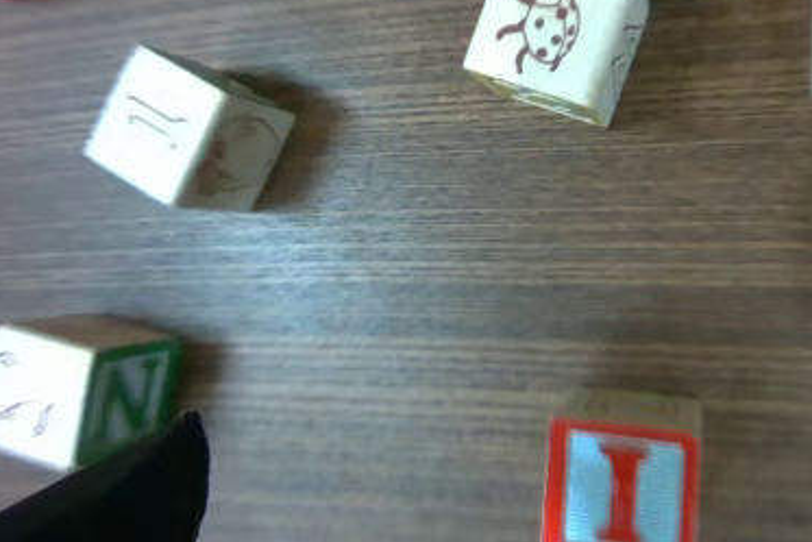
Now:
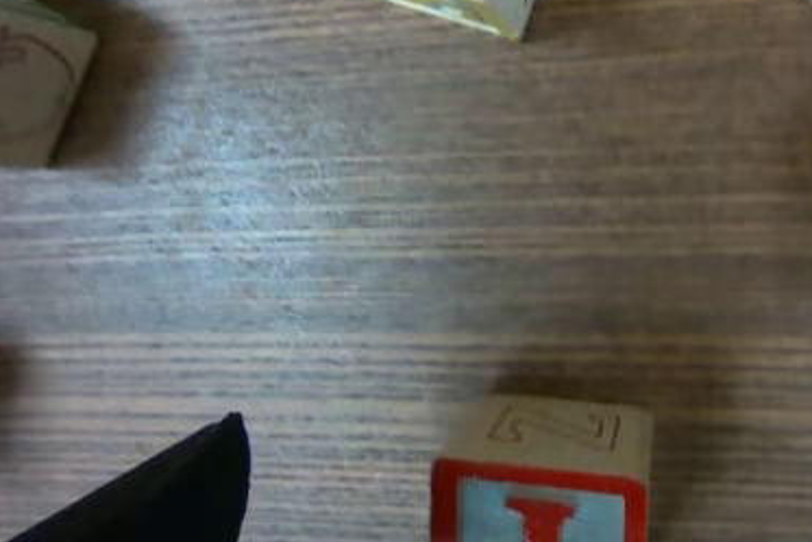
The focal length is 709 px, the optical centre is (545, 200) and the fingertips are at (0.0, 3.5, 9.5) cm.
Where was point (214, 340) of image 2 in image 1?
[370, 343]
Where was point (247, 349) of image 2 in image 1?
[395, 350]
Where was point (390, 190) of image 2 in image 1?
[508, 234]
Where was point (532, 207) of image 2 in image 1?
[613, 249]
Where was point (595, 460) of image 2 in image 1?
[661, 423]
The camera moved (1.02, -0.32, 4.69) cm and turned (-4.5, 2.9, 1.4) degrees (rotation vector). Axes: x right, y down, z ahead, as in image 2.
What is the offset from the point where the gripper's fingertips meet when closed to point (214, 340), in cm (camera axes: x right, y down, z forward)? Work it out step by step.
Same point in image 1: (370, 343)
Lens distortion: small
Without the rotation = (370, 343) rotated by (4.5, -2.9, -1.4) degrees = (337, 292)
Shift in x = 337 - 214 = 123 px
Pixels from centre = 337 - 545 = -208 px
Depth = (focal length * move right - pixels from centre * move ahead) / shift = (709 * 1.02 - (-208) * 4.69) / 123 = (723.18 - (-975.52)) / 123 = 1698.7 / 123 = 13.8 cm
Right of the camera = (x - centre x) * depth / focal length = (214 - 545) * 13.8 / 709 = -6.4 cm
Down from the camera = (y - centre y) * depth / focal length = (340 - 200) * 13.8 / 709 = 2.7 cm
From the fingertips = (right, down, depth) - fingertips = (-6.4, 2.7, 13.8) - (0.0, 3.5, 9.5) = (-6.4, -0.8, 4.3) cm
Between the fingers? no
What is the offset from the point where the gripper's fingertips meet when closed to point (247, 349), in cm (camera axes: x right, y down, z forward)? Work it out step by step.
Same point in image 1: (395, 350)
Lens distortion: small
Without the rotation = (395, 350) rotated by (4.5, -2.9, -1.4) degrees = (362, 298)
Shift in x = 362 - 247 = 115 px
Pixels from centre = 362 - 545 = -183 px
Depth = (focal length * move right - pixels from centre * move ahead) / shift = (709 * 1.02 - (-183) * 4.69) / 115 = (723.18 - (-858.27)) / 115 = 1581.45 / 115 = 13.8 cm
Right of the camera = (x - centre x) * depth / focal length = (247 - 545) * 13.8 / 709 = -5.8 cm
Down from the camera = (y - centre y) * depth / focal length = (349 - 200) * 13.8 / 709 = 2.9 cm
From the fingertips = (right, down, depth) - fingertips = (-5.8, 2.9, 13.8) - (0.0, 3.5, 9.5) = (-5.8, -0.6, 4.3) cm
Between the fingers? no
